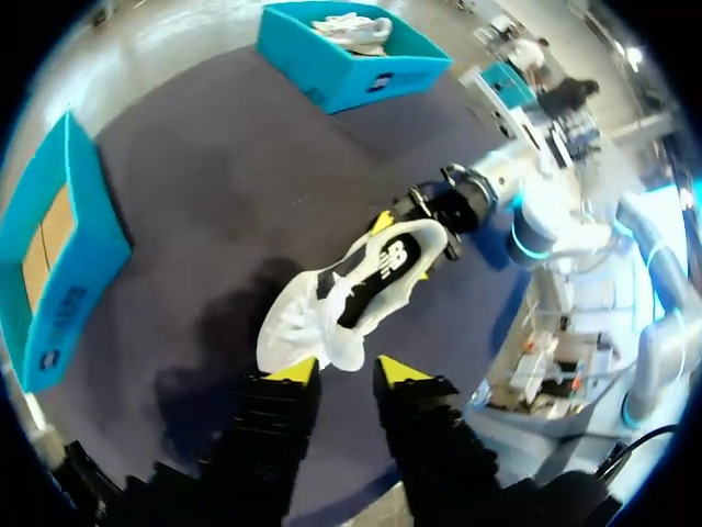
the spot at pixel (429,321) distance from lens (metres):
0.391
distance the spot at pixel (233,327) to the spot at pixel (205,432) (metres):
0.185
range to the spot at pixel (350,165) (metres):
0.371
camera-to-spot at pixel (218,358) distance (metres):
0.267
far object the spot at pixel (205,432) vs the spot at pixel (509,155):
spot at pixel (509,155)
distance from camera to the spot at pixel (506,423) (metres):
0.514
